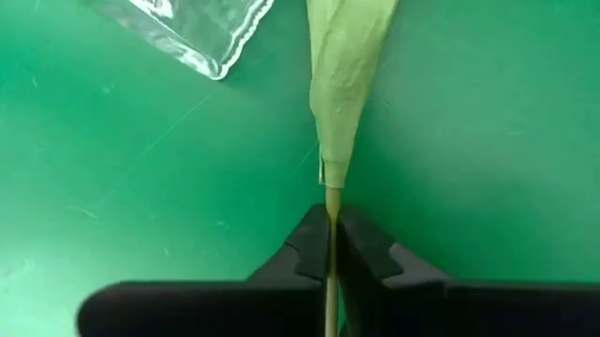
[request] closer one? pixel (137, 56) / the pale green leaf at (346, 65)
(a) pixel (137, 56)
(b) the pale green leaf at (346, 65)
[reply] b
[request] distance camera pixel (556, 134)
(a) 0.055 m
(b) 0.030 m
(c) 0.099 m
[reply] c
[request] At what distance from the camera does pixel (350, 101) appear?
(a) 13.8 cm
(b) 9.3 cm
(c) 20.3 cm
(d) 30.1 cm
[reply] b
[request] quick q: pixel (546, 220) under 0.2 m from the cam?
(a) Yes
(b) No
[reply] a
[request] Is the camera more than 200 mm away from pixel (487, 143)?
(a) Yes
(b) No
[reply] b
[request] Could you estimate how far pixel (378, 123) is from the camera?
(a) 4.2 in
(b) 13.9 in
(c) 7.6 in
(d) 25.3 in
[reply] a
